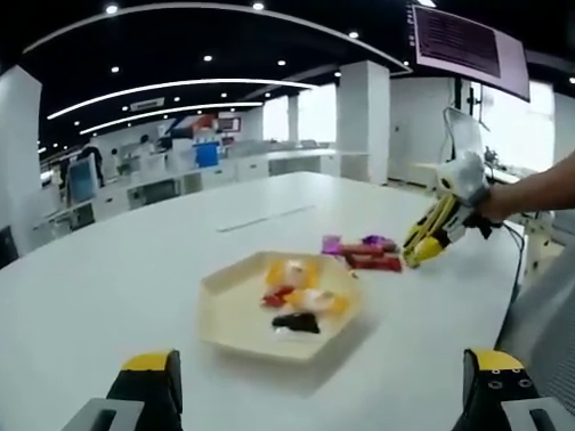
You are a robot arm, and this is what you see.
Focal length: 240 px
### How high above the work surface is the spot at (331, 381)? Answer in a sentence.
The spot at (331, 381) is 0 millimetres above the work surface.

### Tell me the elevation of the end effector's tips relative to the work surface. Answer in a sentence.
The tool tip's height over the work surface is 103 millimetres.

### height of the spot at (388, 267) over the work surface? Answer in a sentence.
The spot at (388, 267) is 0 millimetres above the work surface.

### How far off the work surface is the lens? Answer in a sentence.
The lens's height over the work surface is 203 millimetres.

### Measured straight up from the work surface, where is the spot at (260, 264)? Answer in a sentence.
The spot at (260, 264) is 19 millimetres above the work surface.

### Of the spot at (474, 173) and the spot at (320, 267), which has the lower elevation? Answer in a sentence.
Of the spot at (474, 173) and the spot at (320, 267), the spot at (320, 267) is lower.

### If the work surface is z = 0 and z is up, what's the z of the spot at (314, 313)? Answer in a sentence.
The spot at (314, 313) is 18 millimetres above the work surface.

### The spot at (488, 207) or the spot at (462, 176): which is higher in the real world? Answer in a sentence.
Of the spot at (488, 207) and the spot at (462, 176), the spot at (462, 176) is higher.

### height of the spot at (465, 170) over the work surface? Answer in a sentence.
The spot at (465, 170) is 175 millimetres above the work surface.

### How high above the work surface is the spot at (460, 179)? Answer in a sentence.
Measured up from the work surface, the spot at (460, 179) is at 160 millimetres.

